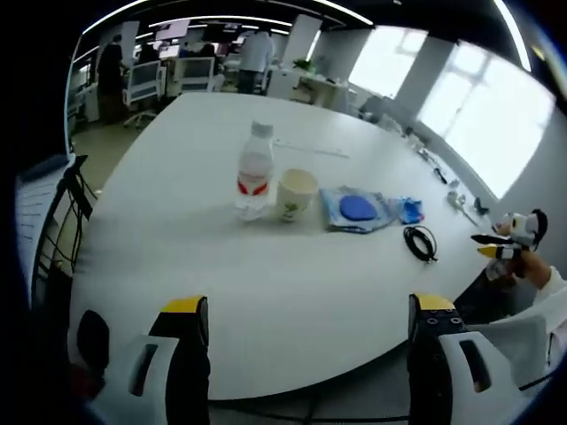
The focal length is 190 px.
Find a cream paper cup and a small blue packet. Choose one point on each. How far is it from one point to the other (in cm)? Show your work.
Cream paper cup: pixel (296, 194), depth ≈ 29.3 cm
Small blue packet: pixel (409, 210), depth ≈ 51.3 cm
Offset in the image plane ≈ 34.1 cm
Depth offset = 51.3 − 29.3 = 22.0 cm
Distance = √(offset in the image plane² + depth offset²) = √(34.1² + 22.0²) = 40.6 cm
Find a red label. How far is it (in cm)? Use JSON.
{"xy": [259, 189], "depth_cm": 27.3}
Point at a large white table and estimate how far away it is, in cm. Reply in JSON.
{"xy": [266, 292], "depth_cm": 25.5}
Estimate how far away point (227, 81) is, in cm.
233.4
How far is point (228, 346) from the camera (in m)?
0.188
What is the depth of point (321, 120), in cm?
82.1
